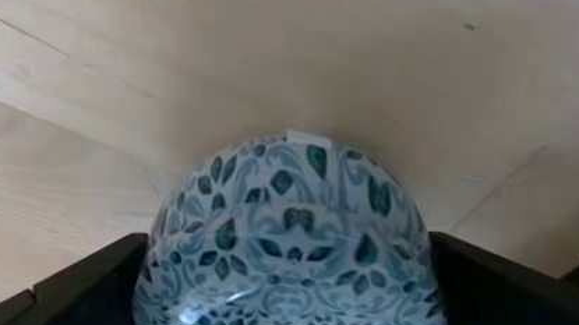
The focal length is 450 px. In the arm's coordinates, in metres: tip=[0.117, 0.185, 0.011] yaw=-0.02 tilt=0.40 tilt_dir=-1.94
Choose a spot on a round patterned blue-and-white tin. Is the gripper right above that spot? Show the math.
Round patterned blue-and-white tin: pixel (288, 304)
Going straight down, the gripper lands at: (283, 248)
Offset right in the image ≈ 0.002 m
Offset up in the image ≈ 0.014 m (as if seen from straight overhead; perspective puts the point's pixel below the landing spot)
Image right, in the arm's axes = (cos(yaw), sin(yaw)) = (cos(-0.02), sin(-0.02)) = (1.000, -0.020)
Image up, in the arm's axes = (-sin(yaw), cos(yaw)) = (0.020, 1.000)
Move = offset right · image right + offset up · image up = 0.002 · (1.000, -0.020) + 0.014 · (0.020, 1.000) = (0.002, 0.014) m
Goal = tip + move = (0.117, 0.185) + (0.002, 0.014) = (0.119, 0.199) m
Length of the move = √(0.002² + 0.014²) = 0.014 m
Lined up (within 0.02 m)? 0.014 < 0.02, so yes
